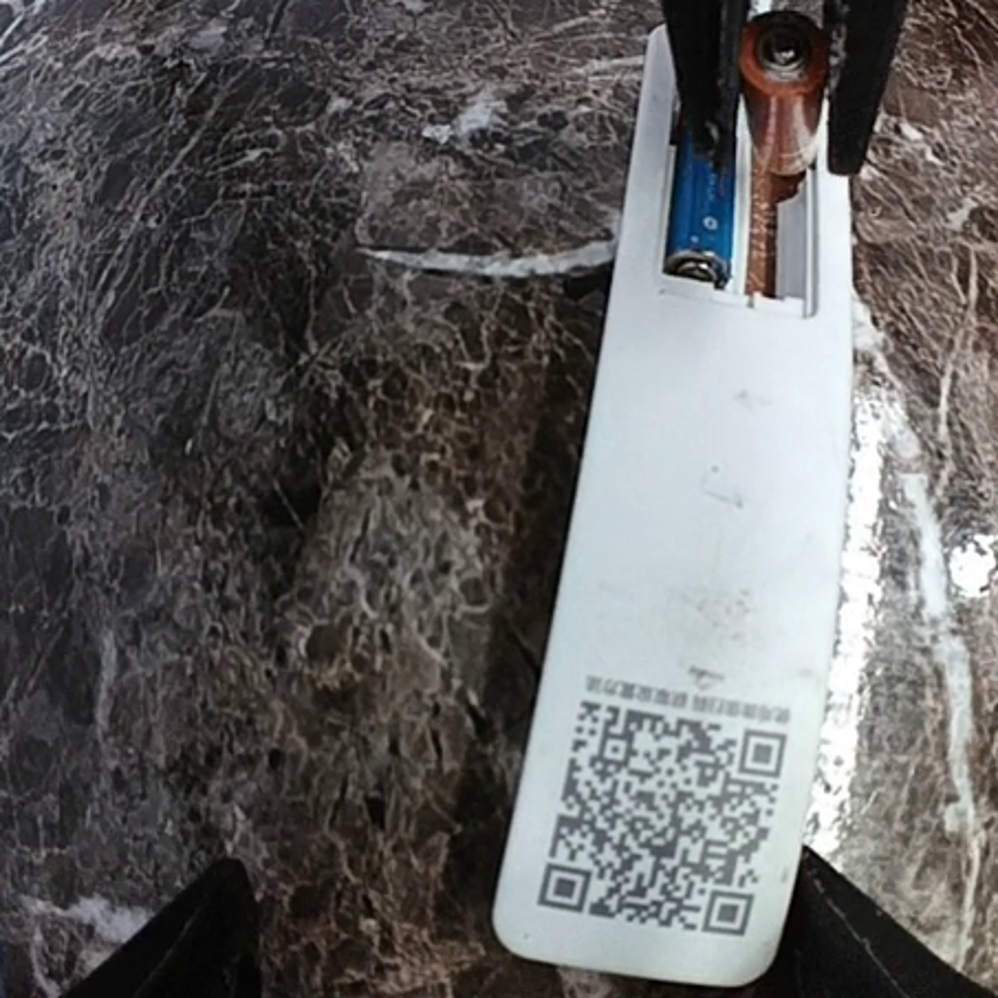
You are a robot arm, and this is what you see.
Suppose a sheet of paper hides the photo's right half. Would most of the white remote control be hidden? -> yes
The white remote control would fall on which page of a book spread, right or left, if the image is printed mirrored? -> left
